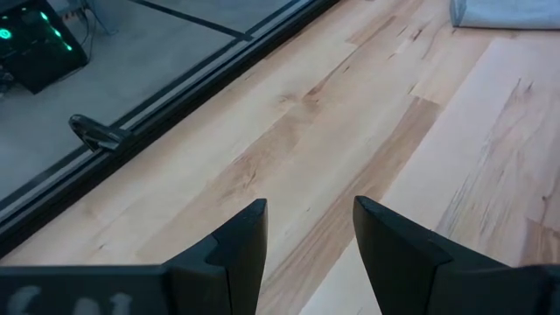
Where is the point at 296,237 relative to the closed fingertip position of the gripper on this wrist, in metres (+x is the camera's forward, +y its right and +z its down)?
(0.109, 0.000, 0.040)

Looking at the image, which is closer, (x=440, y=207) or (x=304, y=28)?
(x=440, y=207)

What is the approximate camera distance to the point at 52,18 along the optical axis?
6.404 ft

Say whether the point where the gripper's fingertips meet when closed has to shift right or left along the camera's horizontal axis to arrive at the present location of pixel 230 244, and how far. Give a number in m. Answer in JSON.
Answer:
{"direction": "left", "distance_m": 0.023}

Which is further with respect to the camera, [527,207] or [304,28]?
[304,28]

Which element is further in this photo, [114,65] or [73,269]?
[114,65]

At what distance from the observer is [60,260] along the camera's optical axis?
233 mm

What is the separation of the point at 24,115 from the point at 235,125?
2318 mm

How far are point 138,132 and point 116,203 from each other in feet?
0.250

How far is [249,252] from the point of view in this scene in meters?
0.075

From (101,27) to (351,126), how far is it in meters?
3.078

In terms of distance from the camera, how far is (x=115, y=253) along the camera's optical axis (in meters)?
0.231

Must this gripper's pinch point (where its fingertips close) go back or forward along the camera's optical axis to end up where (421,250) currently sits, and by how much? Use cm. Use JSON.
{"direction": "back", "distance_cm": 4.5}

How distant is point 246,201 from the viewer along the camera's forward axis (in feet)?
0.802

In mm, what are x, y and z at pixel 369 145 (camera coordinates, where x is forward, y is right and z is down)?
(264, 81, -14)

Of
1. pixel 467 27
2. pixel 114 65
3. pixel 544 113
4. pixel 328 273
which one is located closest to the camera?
pixel 328 273

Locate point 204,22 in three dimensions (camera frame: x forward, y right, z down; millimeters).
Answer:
(2343, -653, -1149)

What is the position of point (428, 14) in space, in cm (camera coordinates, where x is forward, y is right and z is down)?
(39.2, 20.3, -20.4)

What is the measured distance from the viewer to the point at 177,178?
0.271 m

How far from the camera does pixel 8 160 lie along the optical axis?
1621 mm

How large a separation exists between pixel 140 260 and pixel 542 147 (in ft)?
1.135

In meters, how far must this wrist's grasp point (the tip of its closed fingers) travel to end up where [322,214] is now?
0.122

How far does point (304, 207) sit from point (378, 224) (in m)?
0.152

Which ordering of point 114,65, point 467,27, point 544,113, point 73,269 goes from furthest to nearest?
1. point 114,65
2. point 467,27
3. point 544,113
4. point 73,269

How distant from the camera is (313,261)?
0.206 metres

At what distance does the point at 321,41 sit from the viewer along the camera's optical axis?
38.6 cm

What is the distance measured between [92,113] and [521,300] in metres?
2.160
